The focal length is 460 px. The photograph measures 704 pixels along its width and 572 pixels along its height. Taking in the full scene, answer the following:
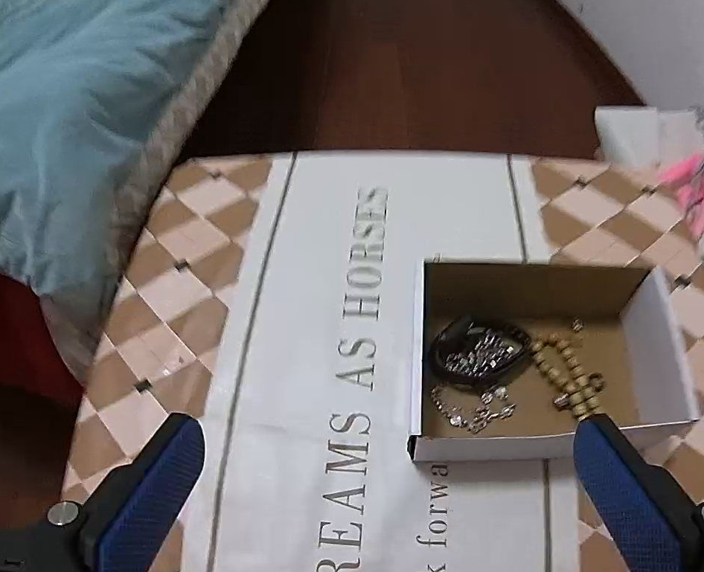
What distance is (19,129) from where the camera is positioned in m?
0.348

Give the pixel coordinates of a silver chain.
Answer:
(469, 407)

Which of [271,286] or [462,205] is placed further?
[462,205]

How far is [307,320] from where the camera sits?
0.363 metres

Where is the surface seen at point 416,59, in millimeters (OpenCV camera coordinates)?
(210, -778, 1419)

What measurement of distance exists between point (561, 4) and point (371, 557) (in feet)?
6.859

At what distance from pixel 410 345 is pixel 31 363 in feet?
1.670

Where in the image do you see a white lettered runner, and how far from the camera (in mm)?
[352, 448], 302 mm

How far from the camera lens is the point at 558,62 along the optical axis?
4.570ft

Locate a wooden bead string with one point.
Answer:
(568, 374)

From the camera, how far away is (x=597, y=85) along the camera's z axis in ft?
4.271

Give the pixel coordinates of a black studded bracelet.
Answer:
(475, 352)

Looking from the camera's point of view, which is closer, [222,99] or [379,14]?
[222,99]

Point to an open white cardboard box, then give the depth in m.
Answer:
(661, 344), 0.263 m

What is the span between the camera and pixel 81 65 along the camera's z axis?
0.407m

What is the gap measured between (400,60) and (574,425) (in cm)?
142.6

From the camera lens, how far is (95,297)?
1.349 feet

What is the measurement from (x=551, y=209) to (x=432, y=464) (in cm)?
26.6

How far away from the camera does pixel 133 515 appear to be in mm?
75

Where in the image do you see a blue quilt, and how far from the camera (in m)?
(33, 92), 0.366 m

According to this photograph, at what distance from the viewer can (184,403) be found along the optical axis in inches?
12.97

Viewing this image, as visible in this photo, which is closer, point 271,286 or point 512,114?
point 271,286

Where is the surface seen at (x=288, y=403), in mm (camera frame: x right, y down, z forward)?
(-47, 86, 324)
